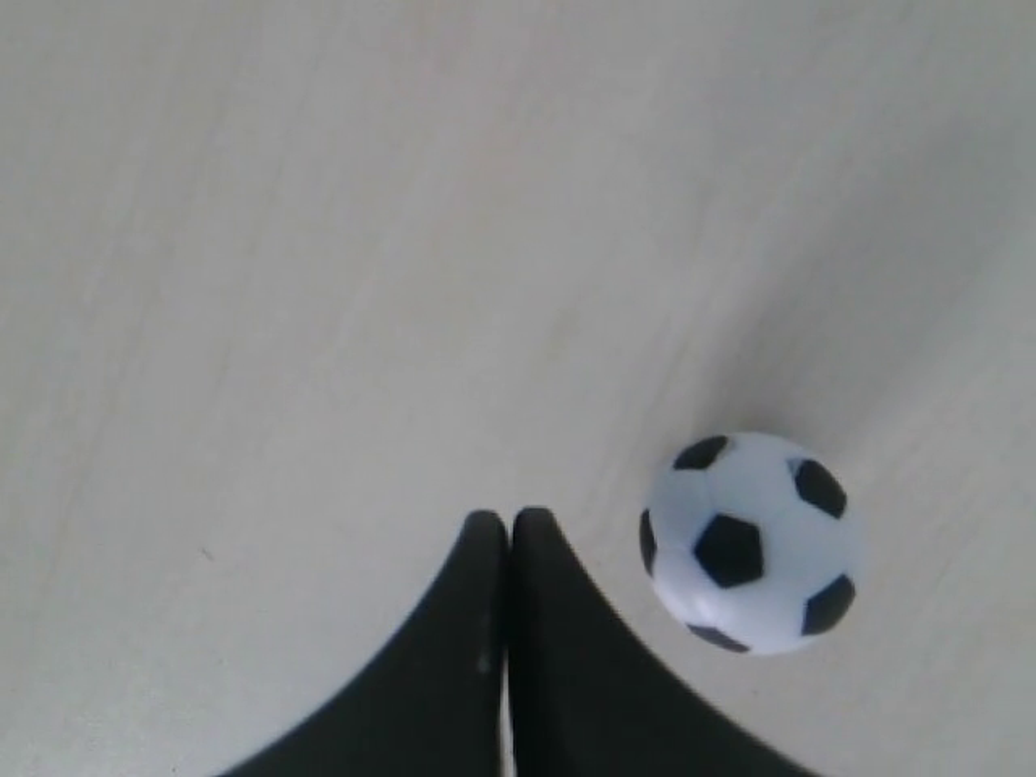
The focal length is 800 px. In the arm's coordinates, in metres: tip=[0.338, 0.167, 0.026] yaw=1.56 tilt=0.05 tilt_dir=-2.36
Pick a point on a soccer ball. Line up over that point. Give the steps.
Soccer ball: pixel (750, 541)
Where the gripper would land: (517, 471)
Error right in the image ≈ 0.035 m
Error up in the image ≈ 0.007 m (measured parallel to the ground, though from here the point appears below the landing spot)
Image right, in the arm's axes = (cos(yaw), sin(yaw)) = (cos(1.56), sin(1.56)) = (0.011, 1.000)
Image up, in the arm's axes = (-sin(yaw), cos(yaw)) = (-1.000, 0.011)
Move = error right × image right + error up × image up = 0.035 × (0.011, 1.000) + 0.007 × (-1.000, 0.011) = (-0.007, 0.035) m
Target = tip + move = (0.338, 0.167) + (-0.007, 0.035) = (0.331, 0.202) m
Length of the move = √((-0.007)² + 0.035²) = 0.036 m
Lined up already (within 0.02 m)? 0.036 ≥ 0.02, so no
